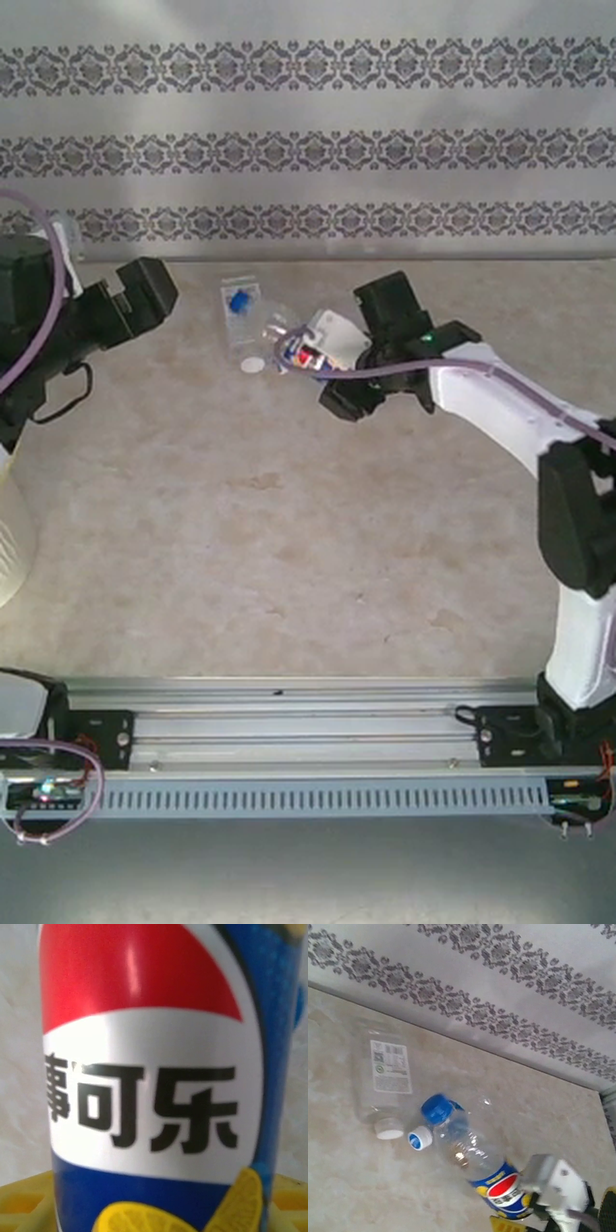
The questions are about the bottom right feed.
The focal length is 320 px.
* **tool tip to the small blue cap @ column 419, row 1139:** 36.1 cm.
